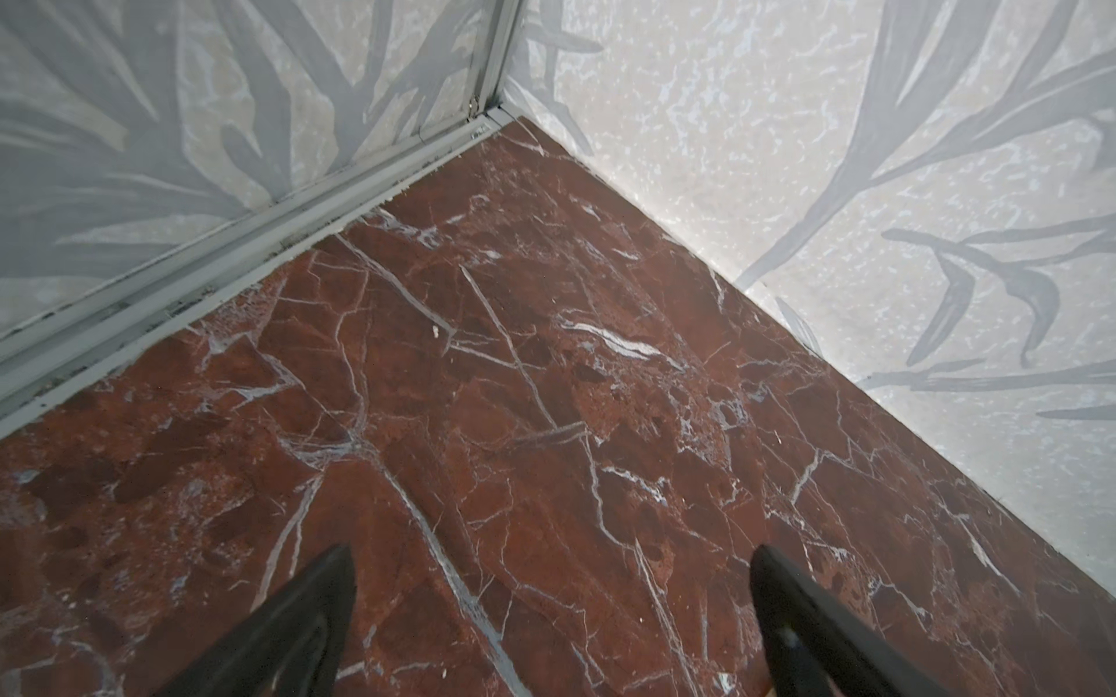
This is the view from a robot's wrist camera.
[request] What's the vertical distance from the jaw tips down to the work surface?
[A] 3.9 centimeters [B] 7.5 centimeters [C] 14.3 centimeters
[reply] C
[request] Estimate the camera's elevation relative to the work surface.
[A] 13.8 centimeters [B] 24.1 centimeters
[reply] B
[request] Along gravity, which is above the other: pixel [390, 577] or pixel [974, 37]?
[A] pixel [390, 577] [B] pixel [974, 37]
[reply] B
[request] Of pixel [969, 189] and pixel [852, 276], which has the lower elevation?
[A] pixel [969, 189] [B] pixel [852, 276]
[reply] B
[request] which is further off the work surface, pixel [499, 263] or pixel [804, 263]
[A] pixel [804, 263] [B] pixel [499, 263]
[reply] A
